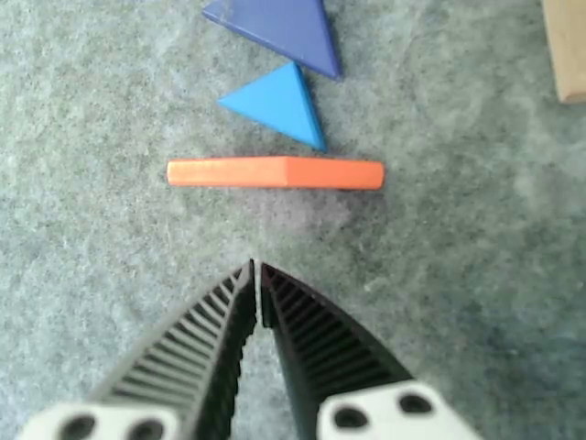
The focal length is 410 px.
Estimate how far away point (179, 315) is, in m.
0.106
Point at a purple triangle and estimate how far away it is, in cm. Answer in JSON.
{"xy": [274, 25], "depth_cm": 16.7}
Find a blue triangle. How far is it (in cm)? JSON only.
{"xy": [277, 104], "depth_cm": 16.5}
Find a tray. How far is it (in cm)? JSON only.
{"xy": [568, 46], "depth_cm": 12.6}
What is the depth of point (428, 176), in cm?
15.2
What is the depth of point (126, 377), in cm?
8.9
